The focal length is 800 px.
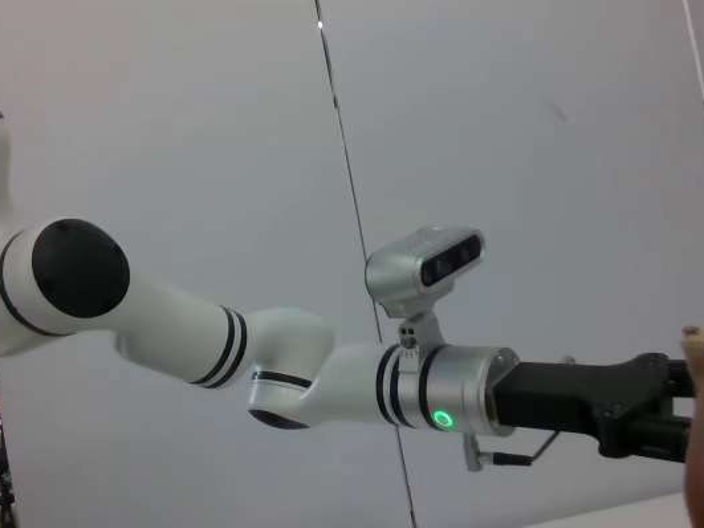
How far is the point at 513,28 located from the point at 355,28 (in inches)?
6.81

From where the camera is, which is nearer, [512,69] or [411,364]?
[411,364]

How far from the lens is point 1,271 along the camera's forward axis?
0.448 m

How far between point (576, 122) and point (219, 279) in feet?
1.387

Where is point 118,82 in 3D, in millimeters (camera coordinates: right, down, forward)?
(-242, -188, 834)

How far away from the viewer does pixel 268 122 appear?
848 millimetres

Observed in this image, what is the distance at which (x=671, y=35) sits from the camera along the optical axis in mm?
894

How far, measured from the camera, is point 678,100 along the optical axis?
2.934 feet

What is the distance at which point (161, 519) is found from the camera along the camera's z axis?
83.3 cm

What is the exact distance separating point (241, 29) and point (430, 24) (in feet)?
0.662

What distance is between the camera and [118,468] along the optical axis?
829mm

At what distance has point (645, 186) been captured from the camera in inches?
35.01

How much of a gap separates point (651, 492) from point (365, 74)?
1.794ft

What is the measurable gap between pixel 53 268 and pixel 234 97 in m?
0.441

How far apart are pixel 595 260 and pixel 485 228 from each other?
127mm

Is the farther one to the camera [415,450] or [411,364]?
[415,450]

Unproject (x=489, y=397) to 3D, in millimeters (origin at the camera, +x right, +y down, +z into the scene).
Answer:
(81, 79, 476)

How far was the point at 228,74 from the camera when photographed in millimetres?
845

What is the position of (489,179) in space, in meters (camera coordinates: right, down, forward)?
(0.150, -0.092, 0.871)

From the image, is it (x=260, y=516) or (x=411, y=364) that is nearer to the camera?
(x=411, y=364)

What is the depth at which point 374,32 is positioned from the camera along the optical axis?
861 mm
